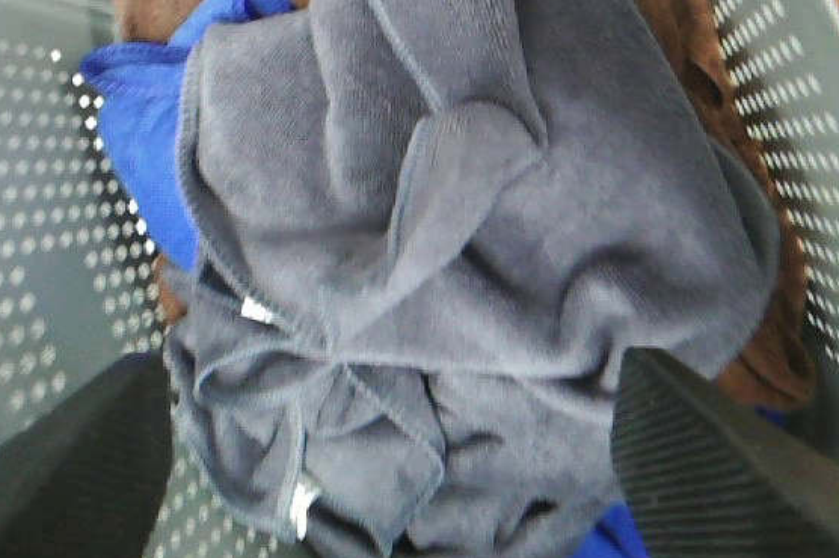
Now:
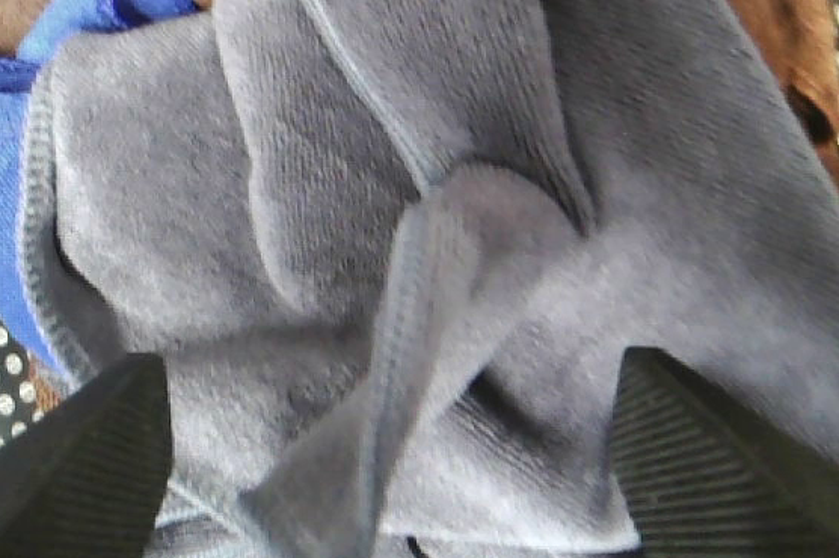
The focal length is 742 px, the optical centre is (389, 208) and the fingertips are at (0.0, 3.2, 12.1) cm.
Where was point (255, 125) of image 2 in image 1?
[333, 77]
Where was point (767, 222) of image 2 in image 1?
[649, 130]
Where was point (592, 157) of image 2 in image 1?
[544, 94]
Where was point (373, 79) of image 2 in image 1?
[409, 46]
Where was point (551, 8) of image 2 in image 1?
[519, 0]
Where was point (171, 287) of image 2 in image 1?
[268, 195]
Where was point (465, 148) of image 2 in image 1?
[465, 90]
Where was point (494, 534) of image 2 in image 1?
[482, 362]
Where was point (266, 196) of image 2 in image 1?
[337, 125]
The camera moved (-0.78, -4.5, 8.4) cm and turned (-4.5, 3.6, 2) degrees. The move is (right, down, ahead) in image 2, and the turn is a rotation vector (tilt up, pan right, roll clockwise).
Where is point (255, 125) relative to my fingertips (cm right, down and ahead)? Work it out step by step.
Same point in image 1: (333, 77)
Lens distortion: small
Corrected for the turn = (333, 77) rotated by (4.5, -3.6, -2) degrees = (279, 18)
Parallax in y = 18 - 125 = -107 px
Pixels from centre = 18 - 208 = -190 px
Depth = (focal length · move down - pixels from centre · move ahead) / parallax = (742 · (-4.5) - (-190) · 8.4) / (-107) = (-3339 - (-1596)) / (-107) = -1743 / (-107) = 16.3 cm
Right of the camera = (x - centre x) · depth / focal length = (255 - 389) · 16.3 / 742 = -2.9 cm
Down from the camera = (y - centre y) · depth / focal length = (125 - 208) · 16.3 / 742 = -1.8 cm
From the fingertips = (right, down, depth) - fingertips = (-2.9, -1.8, 16.3) - (0.0, 3.2, 12.1) = (-2.9, -5.0, 4.2) cm
Would closing now pinch that exact spot? no
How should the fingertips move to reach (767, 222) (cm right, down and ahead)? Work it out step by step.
Same point in image 1: (649, 130)
Lens distortion: small
Corrected for the turn = (649, 130) rotated by (4.5, -3.6, -2) degrees = (597, 64)
Parallax in x = 597 - 767 = -170 px
Pixels from centre = 597 - 389 = 208 px
Depth = (focal length · move right - pixels from centre · move ahead) / parallax = (742 · (-0.78) - 208 · 8.4) / (-170) = (-578.76 - 1747.2) / (-170) = -2325.96 / (-170) = 13.7 cm
Right of the camera = (x - centre x) · depth / focal length = (767 - 389) · 13.7 / 742 = 7.0 cm
Down from the camera = (y - centre y) · depth / focal length = (222 - 208) · 13.7 / 742 = 0.3 cm
From the fingertips = (right, down, depth) - fingertips = (7.0, 0.3, 13.7) - (0.0, 3.2, 12.1) = (7.0, -2.9, 1.6) cm
Would closing now pinch that exact spot? no
